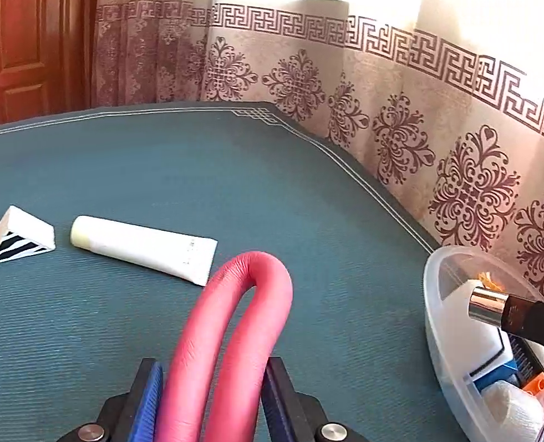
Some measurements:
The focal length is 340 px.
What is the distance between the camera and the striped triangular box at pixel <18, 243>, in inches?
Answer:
Looks like 7.4 inches.
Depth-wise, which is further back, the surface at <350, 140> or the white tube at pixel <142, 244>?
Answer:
The surface at <350, 140> lies farther out.
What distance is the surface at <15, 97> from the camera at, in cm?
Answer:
Roughly 94.9 centimetres.
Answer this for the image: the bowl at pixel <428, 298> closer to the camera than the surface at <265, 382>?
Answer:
no
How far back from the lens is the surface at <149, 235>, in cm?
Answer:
Depth: 21.9 centimetres.
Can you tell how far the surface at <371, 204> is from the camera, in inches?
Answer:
It's 14.6 inches away.
